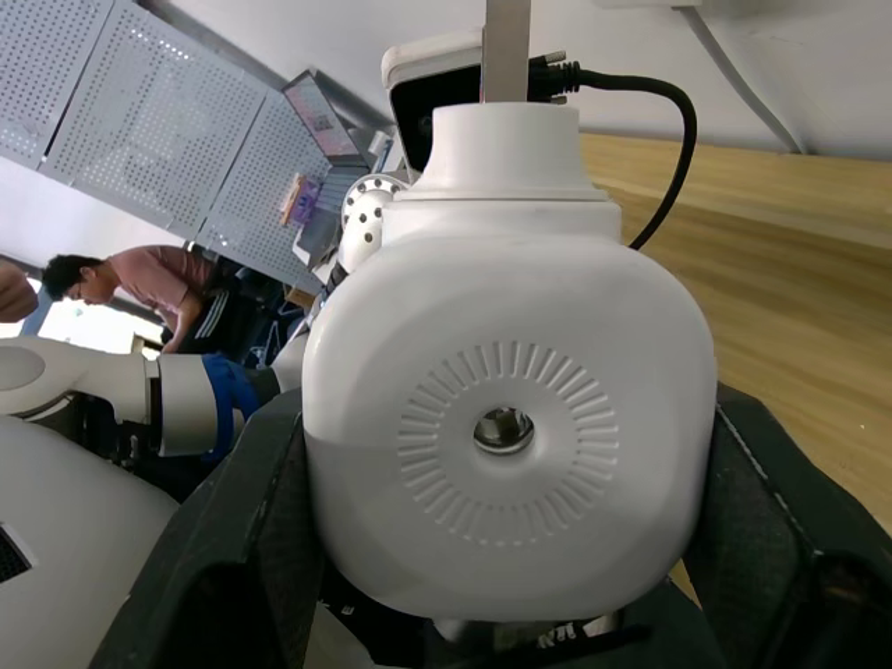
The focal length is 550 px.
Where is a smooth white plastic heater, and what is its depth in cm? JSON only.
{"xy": [509, 372], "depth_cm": 7.1}
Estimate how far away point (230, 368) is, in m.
0.364
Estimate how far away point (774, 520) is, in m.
0.062
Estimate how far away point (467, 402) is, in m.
0.072
